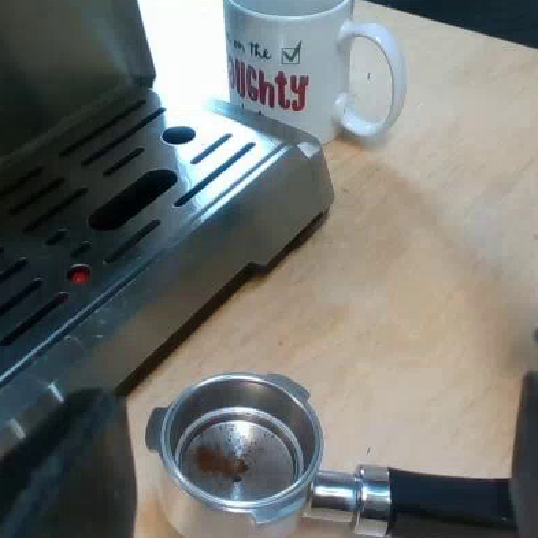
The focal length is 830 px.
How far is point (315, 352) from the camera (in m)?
0.413
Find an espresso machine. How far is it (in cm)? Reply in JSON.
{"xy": [52, 222], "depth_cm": 40.0}
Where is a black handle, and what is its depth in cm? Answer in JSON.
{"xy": [451, 509], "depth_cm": 31.3}
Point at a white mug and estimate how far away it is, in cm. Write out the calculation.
Location: (290, 28)
Edge pixels: (227, 57), (399, 45)
Span in pixels = sqrt((399 - 227)^2 + (57 - 45)^2) = 172 px
Real span ≈ 10.8 cm
Depth = focal length * real span / span in pixels = 830 * 10.8 / 172 = 52.1 cm
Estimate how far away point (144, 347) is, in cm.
37.3
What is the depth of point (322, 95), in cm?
52.1
